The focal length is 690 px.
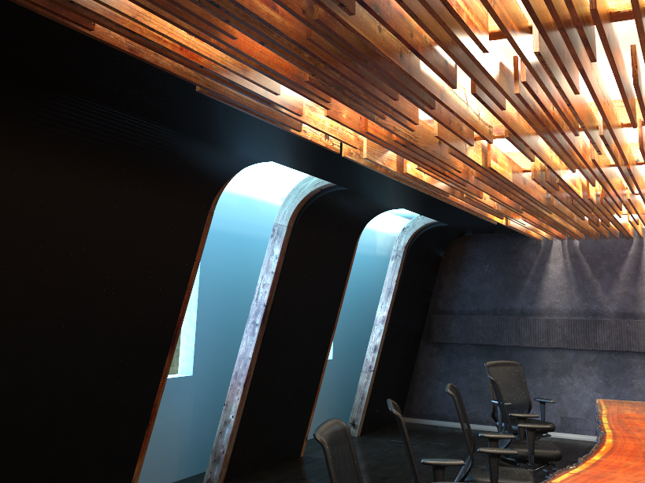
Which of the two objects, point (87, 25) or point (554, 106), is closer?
point (87, 25)

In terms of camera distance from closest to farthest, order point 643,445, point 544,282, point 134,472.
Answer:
1. point 643,445
2. point 134,472
3. point 544,282

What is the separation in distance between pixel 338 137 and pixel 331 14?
6.51 feet

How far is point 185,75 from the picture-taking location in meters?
3.37

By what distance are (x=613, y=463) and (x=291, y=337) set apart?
12.9 ft

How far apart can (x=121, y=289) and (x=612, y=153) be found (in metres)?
3.80

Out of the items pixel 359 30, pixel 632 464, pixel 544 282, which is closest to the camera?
pixel 359 30

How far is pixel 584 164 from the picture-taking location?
5.07 meters

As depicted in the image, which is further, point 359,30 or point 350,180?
point 350,180

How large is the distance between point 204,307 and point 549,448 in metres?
3.91

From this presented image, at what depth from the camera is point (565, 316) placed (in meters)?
10.7

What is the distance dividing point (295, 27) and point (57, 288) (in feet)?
10.0

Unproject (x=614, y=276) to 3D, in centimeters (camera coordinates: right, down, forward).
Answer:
(439, 53, 1040)

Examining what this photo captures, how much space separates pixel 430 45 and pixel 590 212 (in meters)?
5.25

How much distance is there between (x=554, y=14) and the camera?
2456mm

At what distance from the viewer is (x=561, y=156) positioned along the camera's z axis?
4.85 meters

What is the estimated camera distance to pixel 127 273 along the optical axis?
5.56 metres

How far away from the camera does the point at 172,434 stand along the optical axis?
25.0 feet

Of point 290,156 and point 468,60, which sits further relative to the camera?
point 290,156

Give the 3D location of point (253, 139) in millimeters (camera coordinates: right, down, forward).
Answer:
(-515, -764, 5152)

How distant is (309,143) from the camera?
5.22 m

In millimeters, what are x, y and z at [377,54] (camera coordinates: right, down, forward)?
(249, -844, 3046)

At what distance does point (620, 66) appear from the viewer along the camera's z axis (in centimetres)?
319
